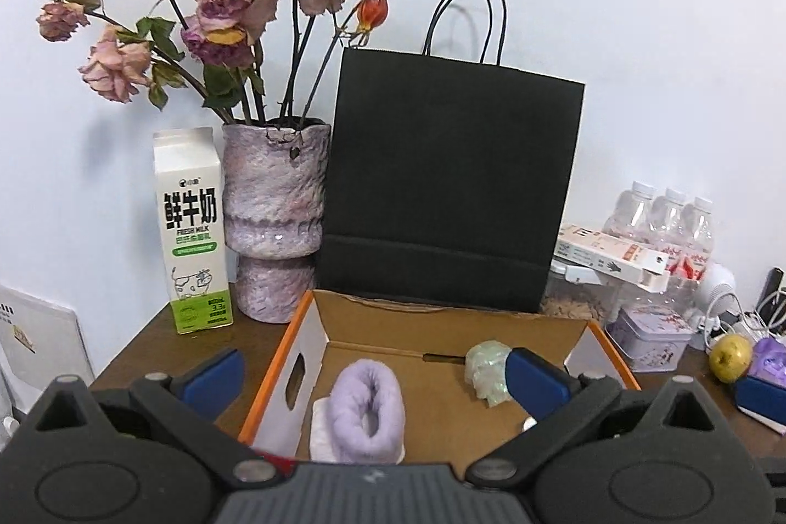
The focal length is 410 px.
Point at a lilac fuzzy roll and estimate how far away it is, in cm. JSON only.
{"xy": [370, 412], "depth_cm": 29.3}
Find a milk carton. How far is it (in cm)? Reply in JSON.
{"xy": [193, 228], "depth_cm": 41.0}
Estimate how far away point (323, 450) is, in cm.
30.0
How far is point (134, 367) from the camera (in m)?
0.38
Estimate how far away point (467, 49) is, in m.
0.46
